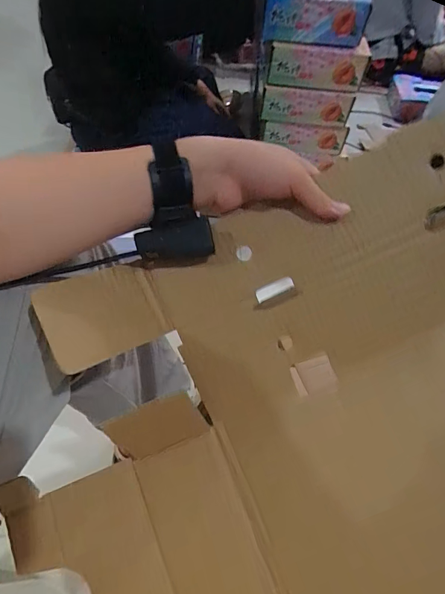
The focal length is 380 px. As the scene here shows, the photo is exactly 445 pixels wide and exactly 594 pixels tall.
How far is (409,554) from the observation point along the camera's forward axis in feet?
1.149

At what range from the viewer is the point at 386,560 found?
35.2 cm

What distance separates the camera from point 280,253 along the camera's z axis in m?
0.373

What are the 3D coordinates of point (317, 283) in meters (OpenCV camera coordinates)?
(0.093, -0.013, 0.373)

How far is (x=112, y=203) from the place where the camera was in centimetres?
34.6

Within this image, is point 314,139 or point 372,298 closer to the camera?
point 372,298

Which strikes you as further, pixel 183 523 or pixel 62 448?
pixel 62 448

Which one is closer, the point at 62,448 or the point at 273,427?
the point at 273,427

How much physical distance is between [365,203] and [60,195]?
0.285m

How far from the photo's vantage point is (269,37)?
3.444 feet

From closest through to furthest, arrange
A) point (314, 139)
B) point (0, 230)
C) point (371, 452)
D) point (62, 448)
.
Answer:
point (0, 230)
point (371, 452)
point (62, 448)
point (314, 139)

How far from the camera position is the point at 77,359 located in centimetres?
33.0

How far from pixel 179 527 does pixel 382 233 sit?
1.157 feet

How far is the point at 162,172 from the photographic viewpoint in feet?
1.097

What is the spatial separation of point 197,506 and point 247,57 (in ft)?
7.704

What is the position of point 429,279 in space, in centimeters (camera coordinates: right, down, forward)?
(20.2, -1.7, 37.3)

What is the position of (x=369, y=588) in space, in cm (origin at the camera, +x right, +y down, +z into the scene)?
(13.5, 26.6, 34.8)

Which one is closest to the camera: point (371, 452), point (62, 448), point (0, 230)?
point (0, 230)

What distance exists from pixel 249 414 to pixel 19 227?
0.912ft

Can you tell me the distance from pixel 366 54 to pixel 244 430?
114.0 cm

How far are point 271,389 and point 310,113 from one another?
40.00 inches

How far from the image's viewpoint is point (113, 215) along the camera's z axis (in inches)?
13.85

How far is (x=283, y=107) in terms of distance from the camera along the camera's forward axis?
112.0 cm
